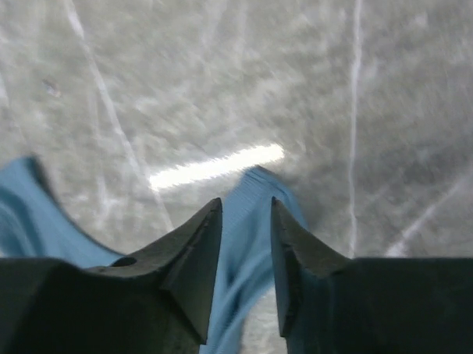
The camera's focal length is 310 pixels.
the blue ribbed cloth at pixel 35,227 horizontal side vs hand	left
